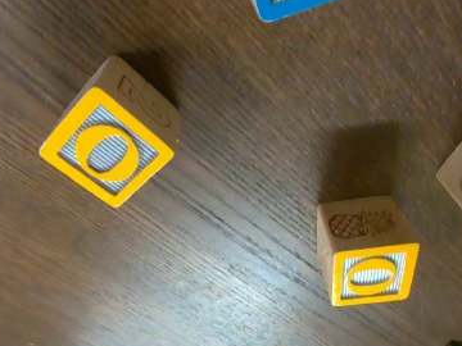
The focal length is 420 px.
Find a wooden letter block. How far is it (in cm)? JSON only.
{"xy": [366, 240], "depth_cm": 15.0}
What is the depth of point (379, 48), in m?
0.134
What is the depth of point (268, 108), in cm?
14.7
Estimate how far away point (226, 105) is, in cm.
14.6
